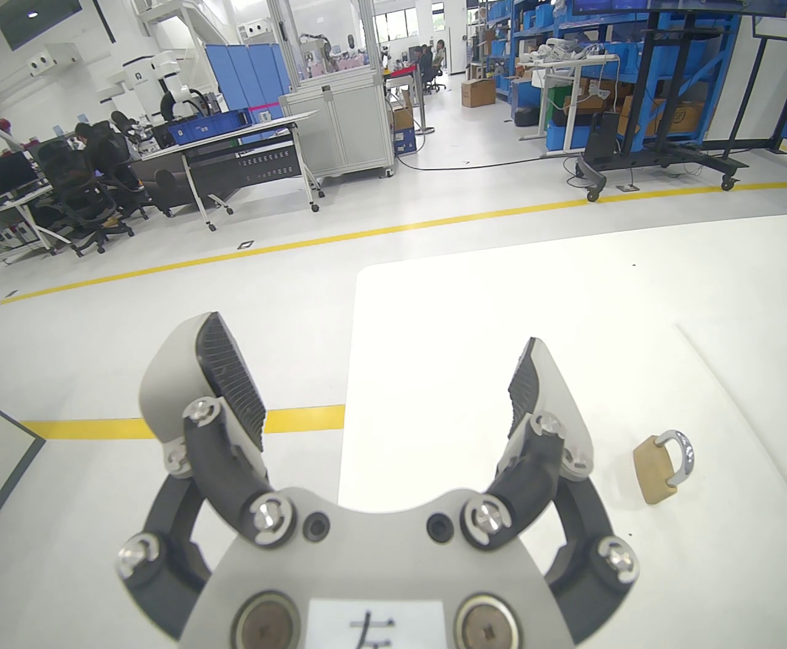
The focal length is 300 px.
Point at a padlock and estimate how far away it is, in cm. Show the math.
Position in the image: (661, 469)
Endpoints: (655, 435), (675, 493)
Size in pixels = √((675 − 655)² + (493 − 435)²) = 61 px
Actual size ≈ 4.3 cm
Distance = focal length × actual size ÷ size in pixels = 300 × 4.3 ÷ 61 = 21.1 cm
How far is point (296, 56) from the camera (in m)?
2.425
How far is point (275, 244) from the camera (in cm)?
230.8
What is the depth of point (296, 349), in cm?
147.3
